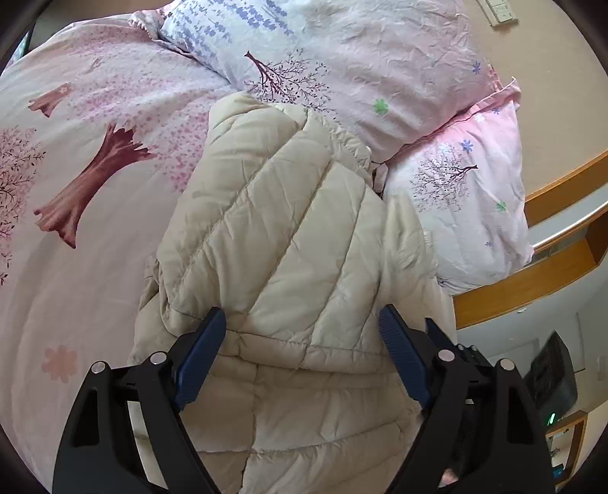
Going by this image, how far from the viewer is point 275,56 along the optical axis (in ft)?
0.641

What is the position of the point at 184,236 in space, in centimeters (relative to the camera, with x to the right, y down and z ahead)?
(-5.9, -0.5, 10.5)

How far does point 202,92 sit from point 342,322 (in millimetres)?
258

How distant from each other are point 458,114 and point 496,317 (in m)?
1.756

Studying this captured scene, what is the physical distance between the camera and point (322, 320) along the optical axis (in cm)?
13.9

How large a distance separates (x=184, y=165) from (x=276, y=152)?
0.073m

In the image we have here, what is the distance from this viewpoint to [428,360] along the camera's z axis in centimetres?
7.0

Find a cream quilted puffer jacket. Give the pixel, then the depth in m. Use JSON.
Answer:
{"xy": [289, 236], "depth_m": 0.142}

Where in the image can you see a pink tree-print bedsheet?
(76, 182)

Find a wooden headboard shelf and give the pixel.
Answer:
[551,262]

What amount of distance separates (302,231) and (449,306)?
766mm

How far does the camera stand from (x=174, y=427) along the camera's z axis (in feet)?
0.135

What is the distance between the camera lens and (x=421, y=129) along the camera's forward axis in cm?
30.5

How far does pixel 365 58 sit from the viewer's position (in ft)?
0.677

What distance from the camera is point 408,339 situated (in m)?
0.084

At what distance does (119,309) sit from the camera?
0.094 meters

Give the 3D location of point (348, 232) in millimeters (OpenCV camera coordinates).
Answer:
(33, -10, 169)

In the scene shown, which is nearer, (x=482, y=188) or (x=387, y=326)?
(x=387, y=326)

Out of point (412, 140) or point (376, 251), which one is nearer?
point (376, 251)

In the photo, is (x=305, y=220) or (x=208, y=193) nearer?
(x=208, y=193)
